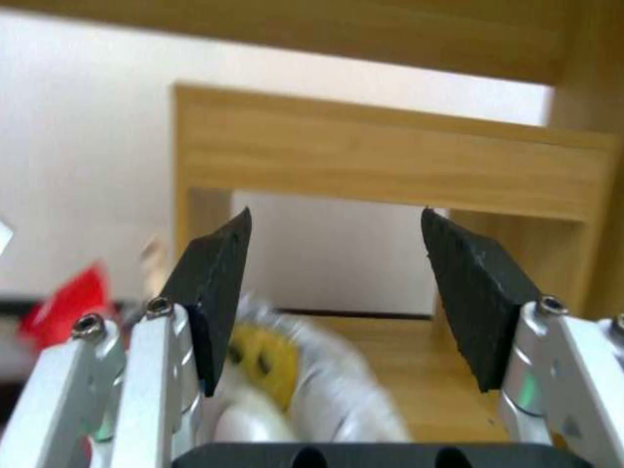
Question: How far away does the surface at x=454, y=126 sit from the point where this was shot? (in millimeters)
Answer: 374 millimeters

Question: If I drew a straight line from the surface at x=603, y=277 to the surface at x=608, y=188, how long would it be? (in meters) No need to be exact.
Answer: 0.09 meters

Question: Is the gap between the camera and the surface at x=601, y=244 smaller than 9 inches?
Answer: No

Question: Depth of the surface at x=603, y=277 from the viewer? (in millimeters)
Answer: 419 millimeters

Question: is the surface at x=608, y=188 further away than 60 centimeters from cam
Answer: No

